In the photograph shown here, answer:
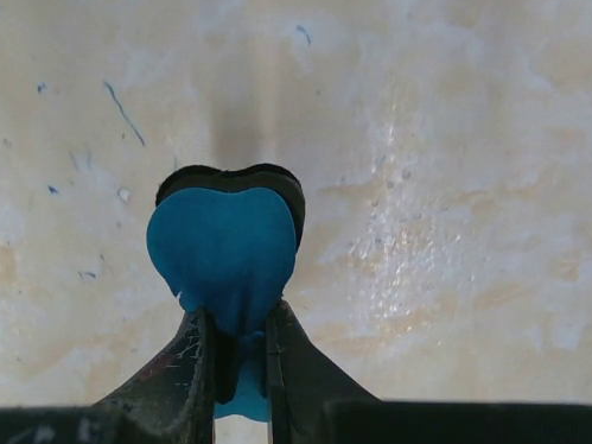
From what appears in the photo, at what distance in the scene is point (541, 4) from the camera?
171 millimetres

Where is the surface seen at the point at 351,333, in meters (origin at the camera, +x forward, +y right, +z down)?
(0.202, 0.022, 0.044)

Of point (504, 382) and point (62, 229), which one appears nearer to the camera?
point (62, 229)

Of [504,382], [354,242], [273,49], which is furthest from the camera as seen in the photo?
[504,382]

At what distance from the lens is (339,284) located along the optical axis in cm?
19.6

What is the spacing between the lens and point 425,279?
0.646ft

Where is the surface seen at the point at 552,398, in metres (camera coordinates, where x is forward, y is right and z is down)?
(0.215, 0.106, 0.073)

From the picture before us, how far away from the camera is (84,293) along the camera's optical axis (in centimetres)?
19.2

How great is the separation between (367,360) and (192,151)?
0.349 feet

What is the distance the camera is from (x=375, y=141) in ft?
0.594

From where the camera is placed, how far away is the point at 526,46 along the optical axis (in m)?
0.175

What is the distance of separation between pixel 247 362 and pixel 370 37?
0.368 ft

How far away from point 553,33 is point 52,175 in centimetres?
17.7

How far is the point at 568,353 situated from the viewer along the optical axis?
0.209 metres

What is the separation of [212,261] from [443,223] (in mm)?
104

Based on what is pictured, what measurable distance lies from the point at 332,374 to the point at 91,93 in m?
0.132

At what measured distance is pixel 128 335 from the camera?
198mm

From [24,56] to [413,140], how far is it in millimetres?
135

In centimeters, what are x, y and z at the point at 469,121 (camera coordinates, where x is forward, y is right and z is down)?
(18.1, 5.9, -3.4)

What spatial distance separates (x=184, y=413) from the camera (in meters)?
0.067

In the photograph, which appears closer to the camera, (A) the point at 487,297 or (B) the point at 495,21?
(B) the point at 495,21

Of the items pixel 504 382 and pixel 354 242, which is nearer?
pixel 354 242

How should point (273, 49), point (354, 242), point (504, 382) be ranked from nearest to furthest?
point (273, 49) → point (354, 242) → point (504, 382)
